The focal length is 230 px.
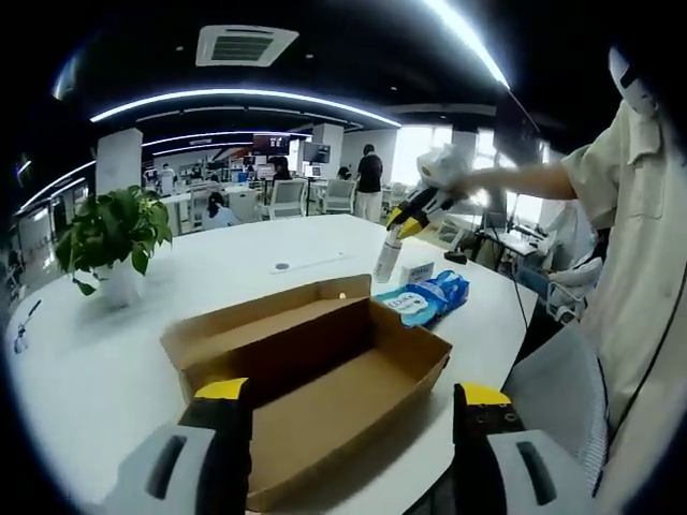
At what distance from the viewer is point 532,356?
0.310 m

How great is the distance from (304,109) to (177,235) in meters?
3.936

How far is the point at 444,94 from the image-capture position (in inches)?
111.27

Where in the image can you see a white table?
(97, 366)

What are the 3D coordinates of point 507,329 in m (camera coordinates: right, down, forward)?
(0.371, 0.121, 0.450)

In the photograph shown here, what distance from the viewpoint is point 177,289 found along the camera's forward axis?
45.4 centimetres

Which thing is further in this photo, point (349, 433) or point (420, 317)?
point (420, 317)

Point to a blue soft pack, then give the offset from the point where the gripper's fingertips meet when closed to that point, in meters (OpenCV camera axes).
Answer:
[428,298], offset (0.167, -0.009, 0.356)

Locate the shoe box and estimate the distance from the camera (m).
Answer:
(311,377), 0.304 m

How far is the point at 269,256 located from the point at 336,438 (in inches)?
23.13

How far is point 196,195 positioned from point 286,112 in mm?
3398

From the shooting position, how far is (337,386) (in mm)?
295

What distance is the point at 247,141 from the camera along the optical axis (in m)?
5.040

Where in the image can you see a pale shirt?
(633,225)

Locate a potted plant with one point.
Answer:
[113, 231]

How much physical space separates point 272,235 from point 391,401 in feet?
2.651

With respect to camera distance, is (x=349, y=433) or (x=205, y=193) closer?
(x=349, y=433)

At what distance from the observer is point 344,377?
1.025 feet

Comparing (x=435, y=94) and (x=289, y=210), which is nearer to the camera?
(x=289, y=210)

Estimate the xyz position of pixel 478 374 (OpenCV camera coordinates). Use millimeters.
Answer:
(216, 166, 328)

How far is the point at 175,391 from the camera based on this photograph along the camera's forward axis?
0.735 ft

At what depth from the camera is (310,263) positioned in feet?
2.192

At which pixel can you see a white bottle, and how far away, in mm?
(385, 261), 432 mm
